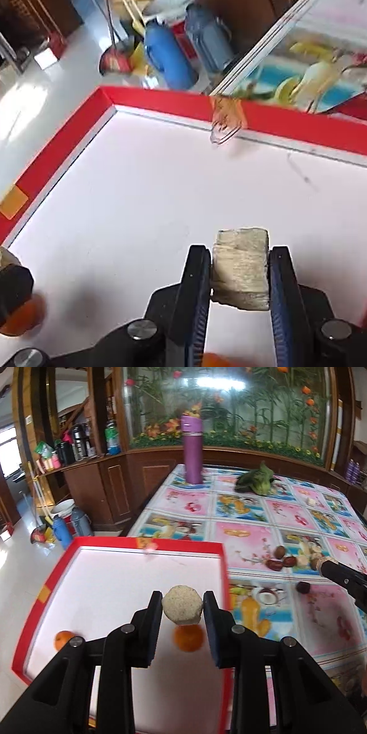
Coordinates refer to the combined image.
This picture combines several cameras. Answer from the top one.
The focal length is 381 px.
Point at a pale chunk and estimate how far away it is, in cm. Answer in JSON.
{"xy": [239, 269], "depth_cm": 11.1}
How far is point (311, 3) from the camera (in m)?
0.336
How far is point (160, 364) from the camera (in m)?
0.070
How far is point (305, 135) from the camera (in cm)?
20.9
